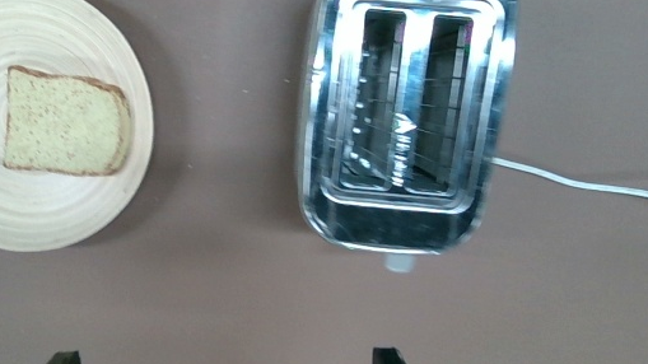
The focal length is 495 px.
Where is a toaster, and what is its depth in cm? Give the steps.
Position in the image: (409, 96)
Edges: (303, 85), (500, 118)
Apparent size = sqrt((500 - 303)^2 + (118 - 85)^2) = 200 px
Actual size ≈ 15.8 cm
Distance = focal length * actual size / apparent size = 495 * 15.8 / 200 = 39.1 cm
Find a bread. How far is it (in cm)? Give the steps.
Position in the image: (66, 120)
Edges: (62, 174), (72, 76)
Apparent size = sqrt((72 - 62)^2 + (174 - 76)^2) = 99 px
Actual size ≈ 11.0 cm
Distance = focal length * actual size / apparent size = 495 * 11.0 / 99 = 55.0 cm
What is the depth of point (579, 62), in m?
0.547
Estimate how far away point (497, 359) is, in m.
0.614
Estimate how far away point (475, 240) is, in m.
0.588
